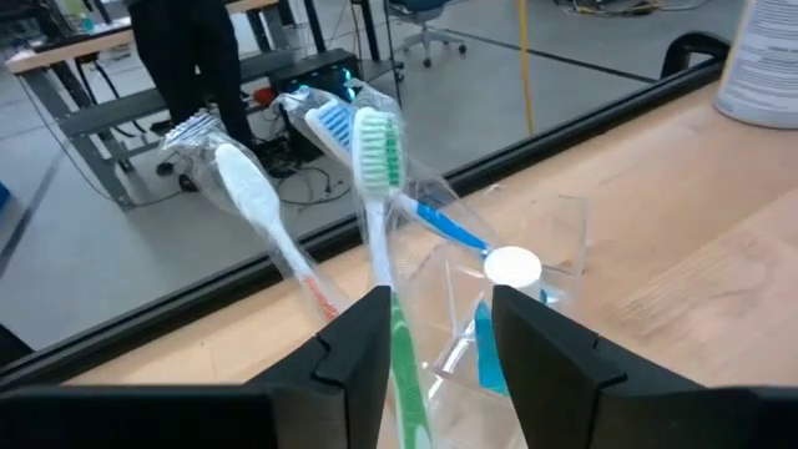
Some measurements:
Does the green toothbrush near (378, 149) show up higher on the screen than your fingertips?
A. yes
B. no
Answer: A
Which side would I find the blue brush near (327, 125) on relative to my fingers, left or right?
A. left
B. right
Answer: A
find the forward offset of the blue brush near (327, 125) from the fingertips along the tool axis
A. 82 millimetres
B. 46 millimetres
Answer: B
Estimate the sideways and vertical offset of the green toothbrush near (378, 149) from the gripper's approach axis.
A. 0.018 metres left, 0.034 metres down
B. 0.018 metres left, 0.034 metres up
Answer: B
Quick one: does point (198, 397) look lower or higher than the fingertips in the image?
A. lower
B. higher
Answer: A
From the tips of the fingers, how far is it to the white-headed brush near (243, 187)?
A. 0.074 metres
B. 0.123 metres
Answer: A
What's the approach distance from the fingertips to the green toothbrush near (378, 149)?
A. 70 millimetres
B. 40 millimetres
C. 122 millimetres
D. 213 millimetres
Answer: B
